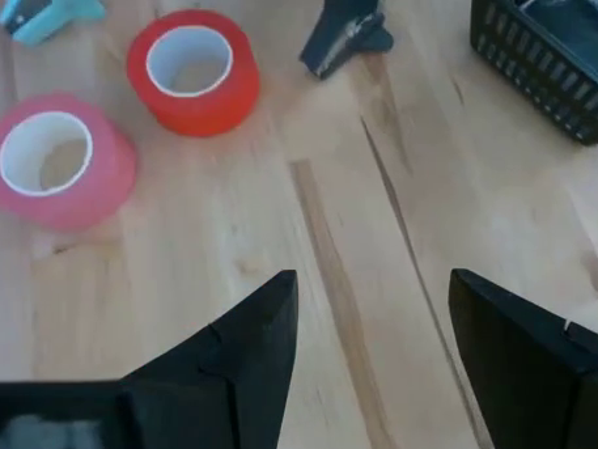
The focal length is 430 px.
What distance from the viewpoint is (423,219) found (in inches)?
8.11

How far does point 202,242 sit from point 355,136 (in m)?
0.094

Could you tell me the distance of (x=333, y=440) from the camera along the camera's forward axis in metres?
0.183

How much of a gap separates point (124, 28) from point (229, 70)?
8.7 centimetres

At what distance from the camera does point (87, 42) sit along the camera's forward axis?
25.3cm

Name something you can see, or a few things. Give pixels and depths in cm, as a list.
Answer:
- red roll (194, 67): 24.2 cm

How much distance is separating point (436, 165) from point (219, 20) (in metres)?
0.132

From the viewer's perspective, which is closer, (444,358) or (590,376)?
(590,376)

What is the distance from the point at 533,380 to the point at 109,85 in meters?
0.248

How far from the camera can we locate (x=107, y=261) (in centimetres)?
21.5

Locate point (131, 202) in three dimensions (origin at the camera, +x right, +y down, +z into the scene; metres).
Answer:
(-0.083, -0.011, 0.223)

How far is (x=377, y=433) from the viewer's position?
0.181m

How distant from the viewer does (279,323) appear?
84 mm

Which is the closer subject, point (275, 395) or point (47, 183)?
point (275, 395)

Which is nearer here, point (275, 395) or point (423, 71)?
point (275, 395)

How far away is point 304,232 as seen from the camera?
8.27 inches

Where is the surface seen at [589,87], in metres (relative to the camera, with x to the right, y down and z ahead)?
(0.123, -0.058, 0.167)

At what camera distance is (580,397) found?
6.0 cm
